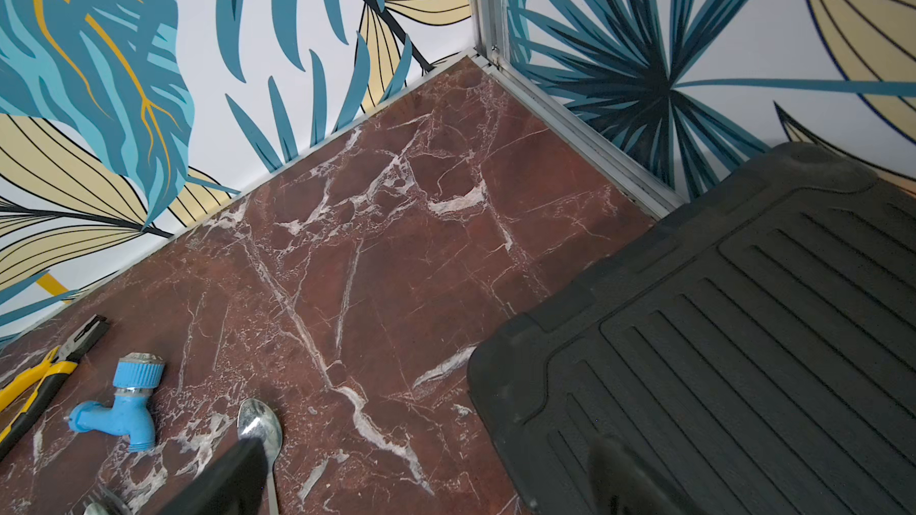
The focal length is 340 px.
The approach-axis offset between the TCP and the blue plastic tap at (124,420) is 16 centimetres.
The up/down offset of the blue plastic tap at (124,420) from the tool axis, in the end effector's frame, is 19 centimetres down.
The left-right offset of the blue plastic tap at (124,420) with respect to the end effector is 29 centimetres to the left.
